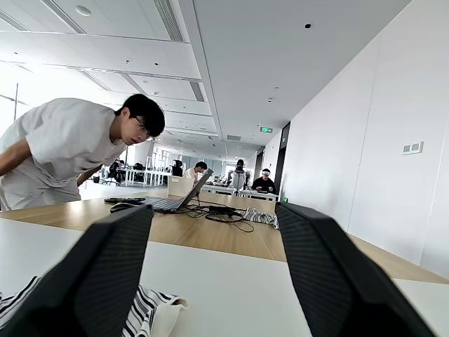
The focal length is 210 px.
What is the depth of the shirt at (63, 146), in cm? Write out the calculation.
True span: about 31.7 cm
Opposite edges: (43, 104), (77, 175)
Apparent span = sqrt((77 - 43)^2 + (175 - 104)^2) = 79 px
Depth = focal length * true span / apparent span = 210 * 31.7 / 79 = 84.3 cm
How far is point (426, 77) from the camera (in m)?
1.184
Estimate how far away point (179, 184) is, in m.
1.228
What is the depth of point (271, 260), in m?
0.437
